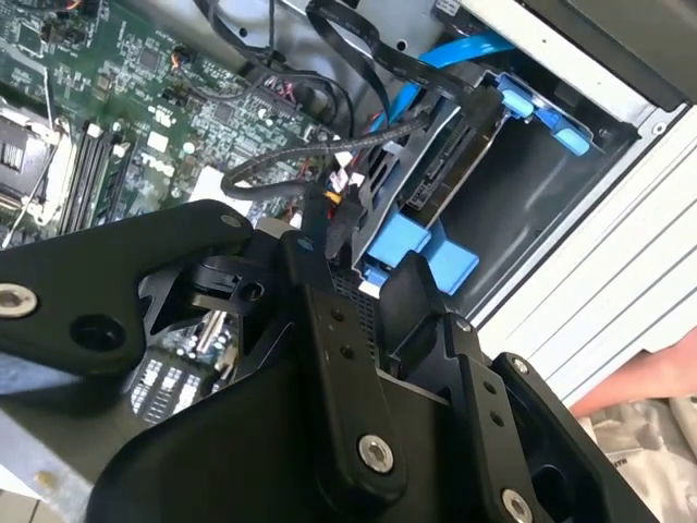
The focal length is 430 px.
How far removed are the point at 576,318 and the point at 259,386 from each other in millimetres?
428

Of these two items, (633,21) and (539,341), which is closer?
(633,21)

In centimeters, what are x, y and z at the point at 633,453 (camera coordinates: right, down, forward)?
(43.4, 29.4, 64.6)

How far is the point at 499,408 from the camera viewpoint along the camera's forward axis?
0.090m

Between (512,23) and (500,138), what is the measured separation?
5.37 inches

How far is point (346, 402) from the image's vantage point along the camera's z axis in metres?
0.071

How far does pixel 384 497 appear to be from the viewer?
6.0 centimetres

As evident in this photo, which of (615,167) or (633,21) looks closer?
(633,21)

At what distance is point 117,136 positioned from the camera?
319 millimetres

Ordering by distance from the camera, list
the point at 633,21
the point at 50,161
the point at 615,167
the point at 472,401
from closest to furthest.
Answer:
the point at 472,401 < the point at 633,21 < the point at 615,167 < the point at 50,161

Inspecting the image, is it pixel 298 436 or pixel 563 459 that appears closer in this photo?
pixel 298 436

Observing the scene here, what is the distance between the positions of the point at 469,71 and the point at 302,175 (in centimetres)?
17.4

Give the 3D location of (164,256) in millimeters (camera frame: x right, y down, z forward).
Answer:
(-37, -1, 88)

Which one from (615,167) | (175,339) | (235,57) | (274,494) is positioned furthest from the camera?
(175,339)

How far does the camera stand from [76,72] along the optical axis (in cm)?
30.6

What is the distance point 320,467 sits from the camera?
2.52 inches

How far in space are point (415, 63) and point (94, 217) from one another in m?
0.298

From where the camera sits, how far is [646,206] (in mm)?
362

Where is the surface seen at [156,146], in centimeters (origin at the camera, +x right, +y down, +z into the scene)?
(-14.7, -8.7, 33.0)

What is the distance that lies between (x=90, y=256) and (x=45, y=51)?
312 millimetres

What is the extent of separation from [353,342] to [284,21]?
0.279 meters

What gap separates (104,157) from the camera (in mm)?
315

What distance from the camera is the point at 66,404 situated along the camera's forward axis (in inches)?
2.52
